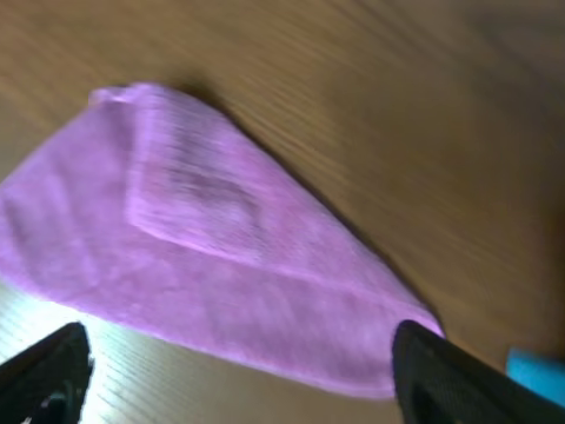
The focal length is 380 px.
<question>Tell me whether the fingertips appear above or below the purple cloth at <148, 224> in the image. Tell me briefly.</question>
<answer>In the image, the fingertips are below the purple cloth at <148, 224>.</answer>
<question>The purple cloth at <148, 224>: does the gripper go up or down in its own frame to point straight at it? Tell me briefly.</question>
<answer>The gripper should go down.</answer>
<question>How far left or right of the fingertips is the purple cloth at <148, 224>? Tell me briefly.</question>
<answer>0.068 metres to the left, more or less.</answer>
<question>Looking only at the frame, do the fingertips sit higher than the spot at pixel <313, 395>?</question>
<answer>Yes.</answer>
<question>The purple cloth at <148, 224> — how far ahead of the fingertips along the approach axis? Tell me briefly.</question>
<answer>Around 0.191 metres forward.</answer>
